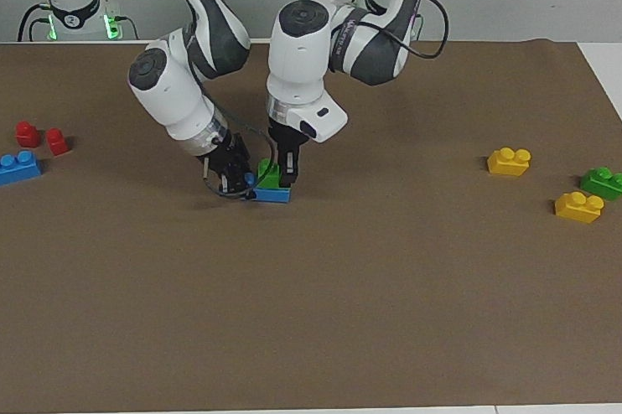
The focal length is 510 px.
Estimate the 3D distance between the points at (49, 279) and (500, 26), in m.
1.987
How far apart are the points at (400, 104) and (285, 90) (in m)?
0.477
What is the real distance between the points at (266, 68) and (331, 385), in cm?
68.3
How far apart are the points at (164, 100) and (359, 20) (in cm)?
30.6
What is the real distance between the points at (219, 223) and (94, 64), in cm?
50.3
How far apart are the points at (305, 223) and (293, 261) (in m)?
0.079
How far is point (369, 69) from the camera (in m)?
0.746
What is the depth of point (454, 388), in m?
0.799
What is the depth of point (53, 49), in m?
1.217
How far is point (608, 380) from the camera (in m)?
0.817
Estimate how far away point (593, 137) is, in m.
1.100
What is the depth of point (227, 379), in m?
0.807
